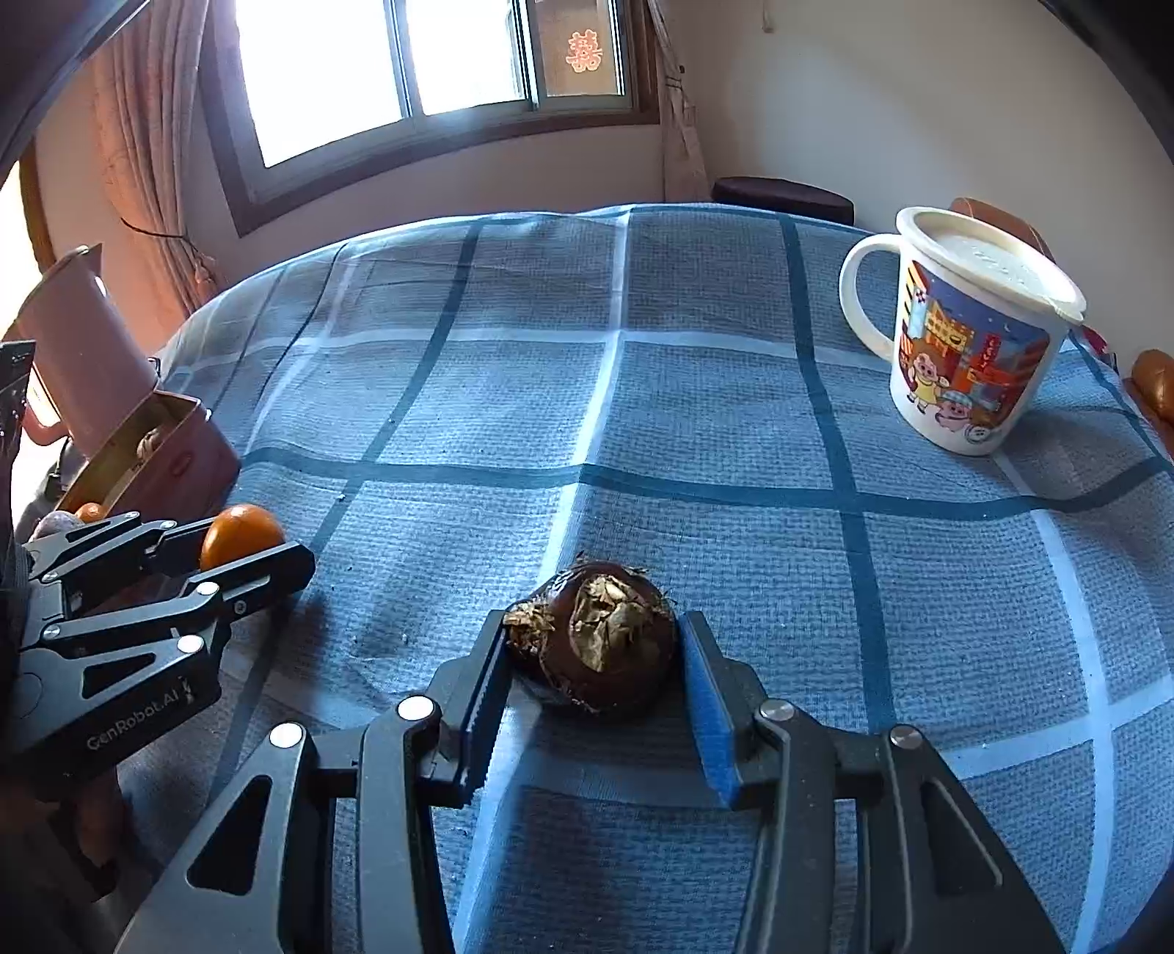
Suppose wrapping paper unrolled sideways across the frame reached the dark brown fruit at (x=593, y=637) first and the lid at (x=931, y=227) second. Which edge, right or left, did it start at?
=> Left
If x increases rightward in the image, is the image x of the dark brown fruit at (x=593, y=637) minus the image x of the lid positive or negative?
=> Negative
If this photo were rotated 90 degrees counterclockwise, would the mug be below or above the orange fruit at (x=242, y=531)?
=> Above
